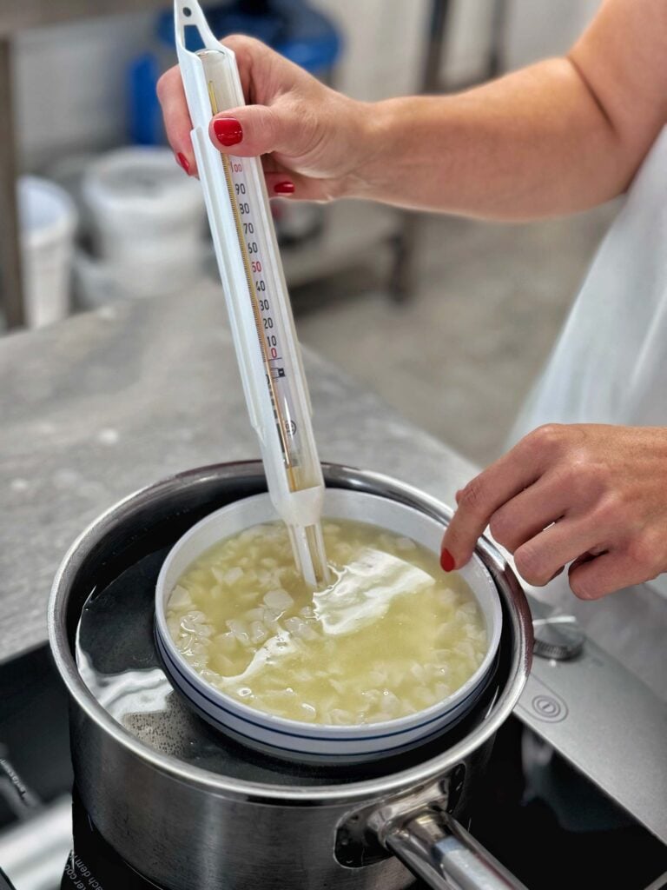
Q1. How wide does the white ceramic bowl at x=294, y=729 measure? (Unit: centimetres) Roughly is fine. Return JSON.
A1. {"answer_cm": 14}

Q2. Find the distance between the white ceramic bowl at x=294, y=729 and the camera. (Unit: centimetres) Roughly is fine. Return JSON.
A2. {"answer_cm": 67}

